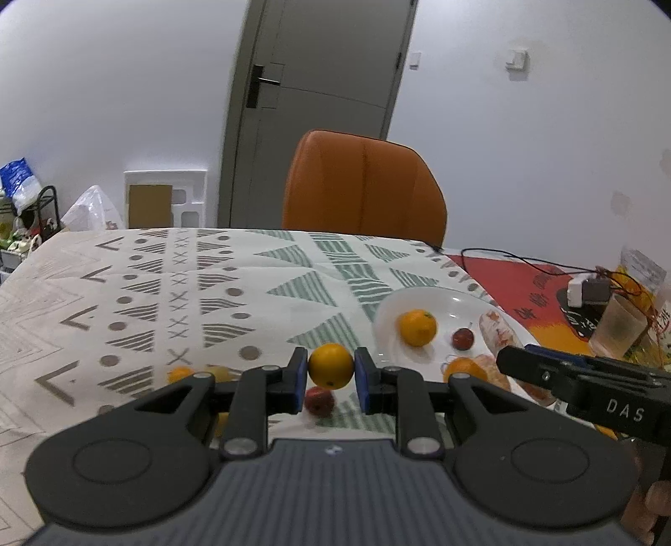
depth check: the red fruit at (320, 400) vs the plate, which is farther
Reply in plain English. I'd go with the plate.
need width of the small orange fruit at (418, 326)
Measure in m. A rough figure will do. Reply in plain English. The small orange fruit at (418, 326): about 0.04m.
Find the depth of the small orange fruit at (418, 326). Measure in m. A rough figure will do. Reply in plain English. The depth is 0.30m.
